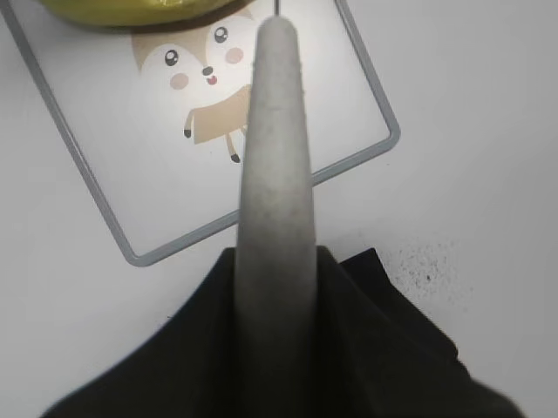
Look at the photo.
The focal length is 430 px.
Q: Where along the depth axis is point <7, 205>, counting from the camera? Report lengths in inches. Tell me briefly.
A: It's 12.8 inches away.
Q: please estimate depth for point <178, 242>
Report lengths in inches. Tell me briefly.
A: The camera is 12.7 inches from point <178, 242>.
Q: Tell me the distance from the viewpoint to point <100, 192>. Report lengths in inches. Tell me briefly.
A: Its depth is about 12.6 inches.
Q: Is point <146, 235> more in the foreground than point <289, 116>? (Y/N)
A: N
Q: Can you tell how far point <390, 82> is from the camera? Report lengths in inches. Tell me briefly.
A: 12.5 inches.
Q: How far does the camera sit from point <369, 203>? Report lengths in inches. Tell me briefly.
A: That's 12.9 inches.
